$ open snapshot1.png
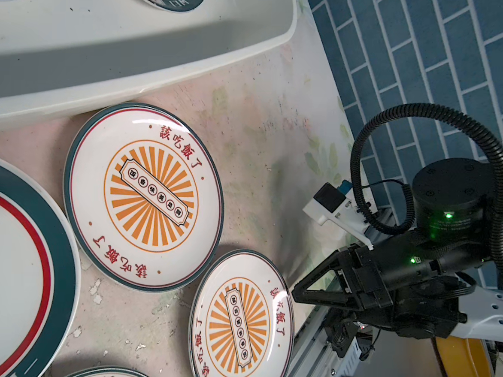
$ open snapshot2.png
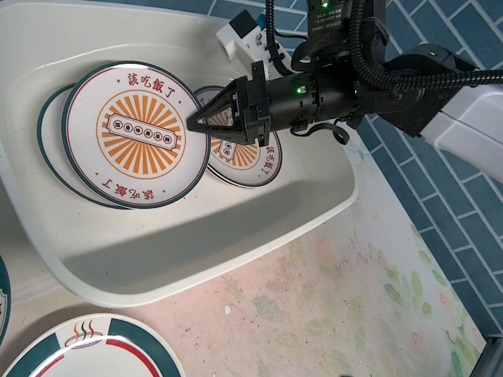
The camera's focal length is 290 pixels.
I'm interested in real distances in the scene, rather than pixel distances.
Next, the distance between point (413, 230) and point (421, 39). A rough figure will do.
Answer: 38 cm
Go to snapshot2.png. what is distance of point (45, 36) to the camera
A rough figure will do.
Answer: 31 cm
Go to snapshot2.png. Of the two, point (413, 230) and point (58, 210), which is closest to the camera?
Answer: point (58, 210)
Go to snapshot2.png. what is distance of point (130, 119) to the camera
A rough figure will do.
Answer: 35 cm
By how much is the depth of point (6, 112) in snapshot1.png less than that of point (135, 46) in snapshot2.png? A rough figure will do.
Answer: 26 cm
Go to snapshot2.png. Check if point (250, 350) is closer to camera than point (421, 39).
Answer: yes
